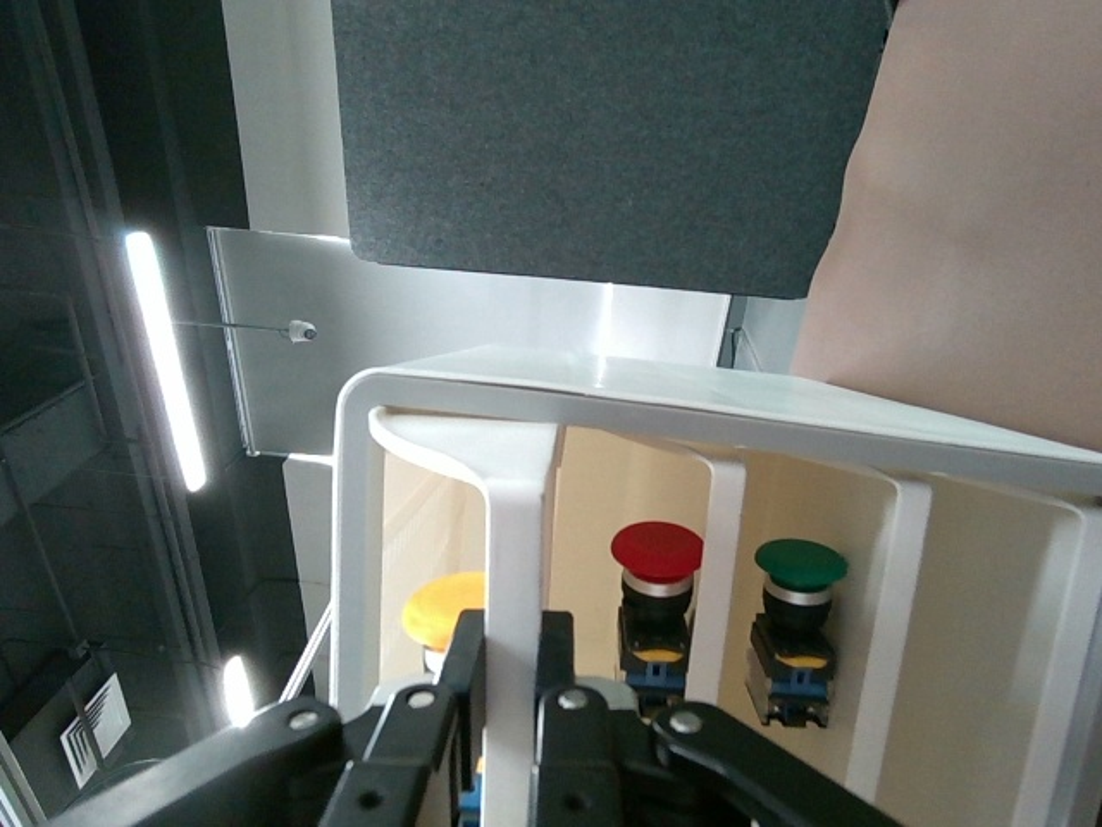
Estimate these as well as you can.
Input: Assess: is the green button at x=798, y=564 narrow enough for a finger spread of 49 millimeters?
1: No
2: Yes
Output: 2: Yes
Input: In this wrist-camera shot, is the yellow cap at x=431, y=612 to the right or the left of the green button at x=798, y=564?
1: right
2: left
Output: 2: left
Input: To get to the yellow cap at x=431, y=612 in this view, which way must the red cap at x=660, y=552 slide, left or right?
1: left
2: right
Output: 1: left
